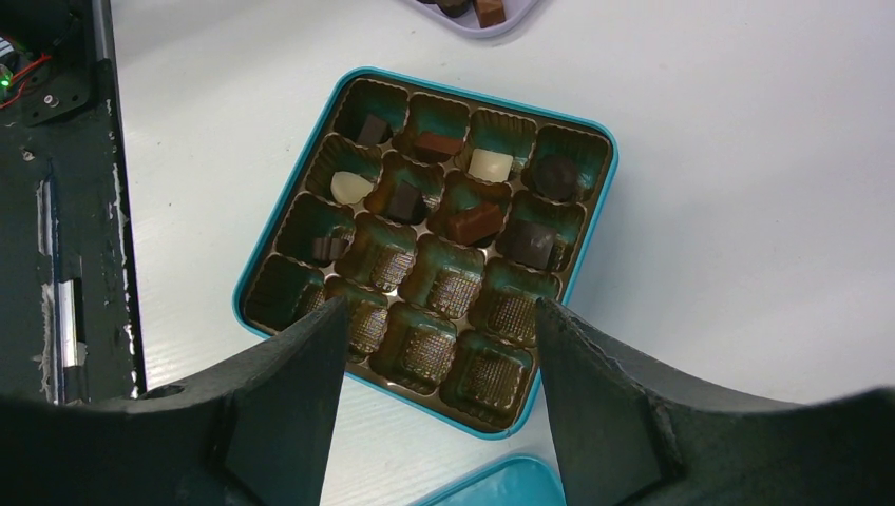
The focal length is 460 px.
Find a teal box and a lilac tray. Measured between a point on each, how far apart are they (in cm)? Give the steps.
Teal box: pixel (442, 294), depth ≈ 29.4 cm
Lilac tray: pixel (464, 25), depth ≈ 35.5 cm
Gap in the image plane ≈ 20.6 cm
Depth gap = 35.5 - 29.4 = 6.1 cm
Straight-line distance = √(gap in the image plane² + depth gap²) = √(20.6² + 6.1²) = 21.5 cm
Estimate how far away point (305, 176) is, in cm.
28.9
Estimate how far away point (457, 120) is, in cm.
29.4
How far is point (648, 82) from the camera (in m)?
0.320
